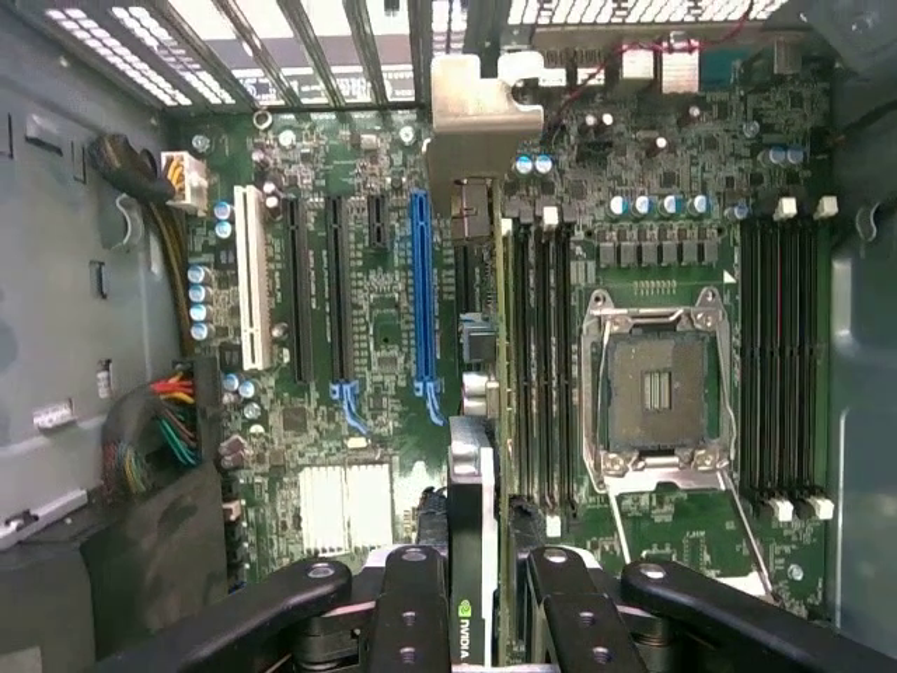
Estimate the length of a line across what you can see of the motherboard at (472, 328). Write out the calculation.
Real size ~ 31.4 cm
Edge pixels: (196, 324), (825, 335)
Apparent size = sqrt((825 - 196)**2 + (335 - 324)**2) = 629 px
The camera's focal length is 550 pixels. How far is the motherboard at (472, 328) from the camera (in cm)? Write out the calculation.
Distance = focal length * real size / apparent size = 550 * 31.4 / 629 = 27.5 cm
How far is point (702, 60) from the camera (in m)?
0.26
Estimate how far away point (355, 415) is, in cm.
27.3
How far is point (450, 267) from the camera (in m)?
0.27
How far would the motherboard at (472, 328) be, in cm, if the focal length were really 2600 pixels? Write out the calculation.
Distance = focal length * real size / apparent size = 2600 * 31.4 / 629 = 129.8 cm
